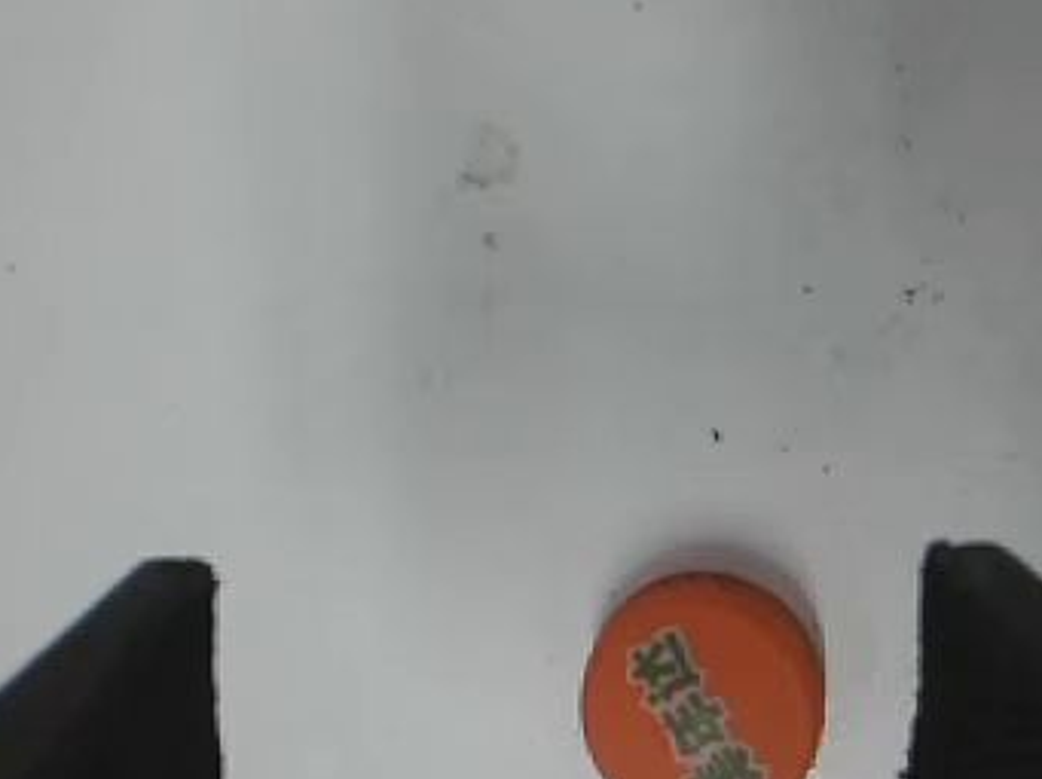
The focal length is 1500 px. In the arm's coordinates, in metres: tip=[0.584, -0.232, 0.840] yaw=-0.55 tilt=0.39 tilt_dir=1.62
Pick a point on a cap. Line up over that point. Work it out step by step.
Cap: at (701, 701)
Spot straight below the gripper: (683, 490)
Offset right in the image ≈ 0.003 m
Offset up in the image ≈ -0.026 m
Image right, in the arm's axes = (cos(yaw), sin(yaw)) = (cos(-0.55), sin(-0.55)) = (0.853, -0.523)
Image up, in the arm's axes = (-sin(yaw), cos(yaw)) = (0.523, 0.853)
Move = offset right · image right + offset up · image up = 0.003 · (0.853, -0.523) + (-0.026) · (0.523, 0.853) = (-0.011, -0.024) m
Goal = tip + move = (0.584, -0.232) + (-0.011, -0.024) = (0.573, -0.256) m
Length of the move = √((-0.011)² + (-0.024)²) = 0.026 m
Lined up before moving (within 0.02 m)? 0.026 ≥ 0.02, so no
